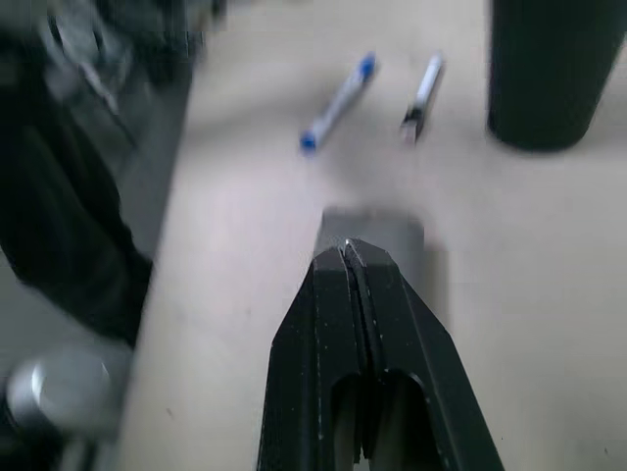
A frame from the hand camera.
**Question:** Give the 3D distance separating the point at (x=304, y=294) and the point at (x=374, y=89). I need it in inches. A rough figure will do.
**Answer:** 12 inches

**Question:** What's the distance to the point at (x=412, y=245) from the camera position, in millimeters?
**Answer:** 200 millimeters

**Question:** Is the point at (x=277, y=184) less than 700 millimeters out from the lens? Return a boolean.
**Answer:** true

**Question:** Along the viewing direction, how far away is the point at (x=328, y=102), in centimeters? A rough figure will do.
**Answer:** 34 centimeters

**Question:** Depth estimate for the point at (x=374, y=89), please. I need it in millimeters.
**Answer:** 333 millimeters

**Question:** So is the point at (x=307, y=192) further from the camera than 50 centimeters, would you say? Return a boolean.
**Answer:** false

